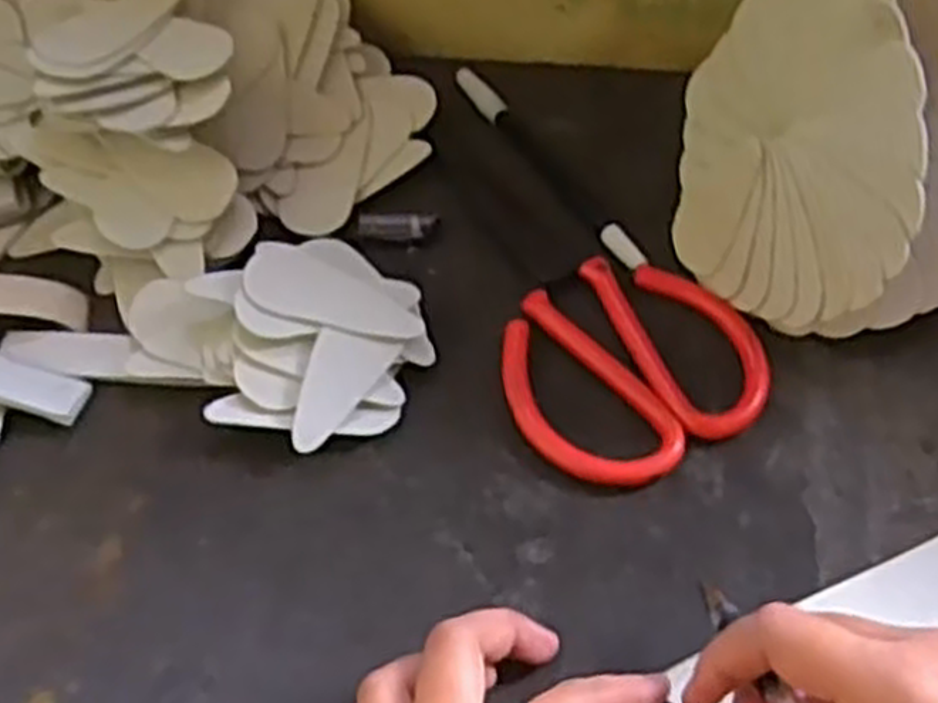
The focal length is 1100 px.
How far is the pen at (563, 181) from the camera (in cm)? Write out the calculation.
Edge pixels: (457, 70), (641, 268)
Real size across the view ≈ 12.4 cm
Size in pixels = √((641 - 457)² + (268 - 70)²) = 270 px
Depth = focal length · real size / size in pixels = 1100 · 12.4 / 270 = 50.5 cm
